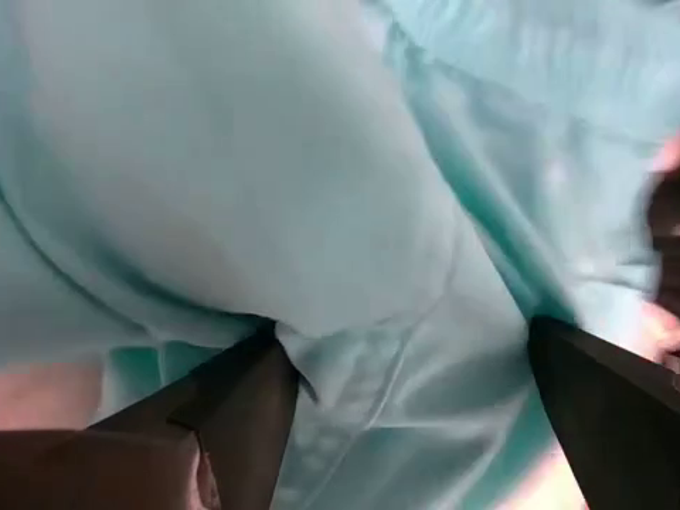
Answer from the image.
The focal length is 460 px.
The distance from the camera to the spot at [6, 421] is 4.1 inches.
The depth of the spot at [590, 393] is 3.1 inches.
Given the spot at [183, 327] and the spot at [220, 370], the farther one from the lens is the spot at [183, 327].
